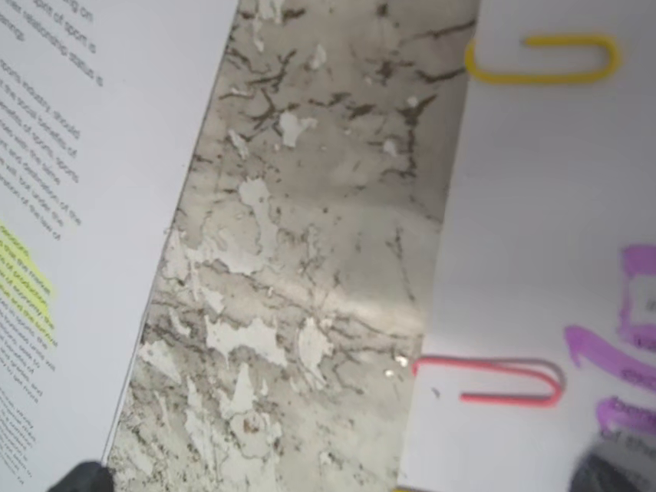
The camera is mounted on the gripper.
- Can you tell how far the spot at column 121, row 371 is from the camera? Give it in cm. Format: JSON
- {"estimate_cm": 17.1}
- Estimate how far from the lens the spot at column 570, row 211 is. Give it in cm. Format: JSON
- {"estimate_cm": 8.4}
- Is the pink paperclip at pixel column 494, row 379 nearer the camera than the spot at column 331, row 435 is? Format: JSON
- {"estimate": true}
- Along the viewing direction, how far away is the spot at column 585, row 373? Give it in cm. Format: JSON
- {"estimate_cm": 9.2}
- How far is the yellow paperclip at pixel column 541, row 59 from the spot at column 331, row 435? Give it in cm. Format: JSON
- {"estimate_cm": 9.4}
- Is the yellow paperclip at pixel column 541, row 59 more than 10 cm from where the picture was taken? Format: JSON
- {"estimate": false}
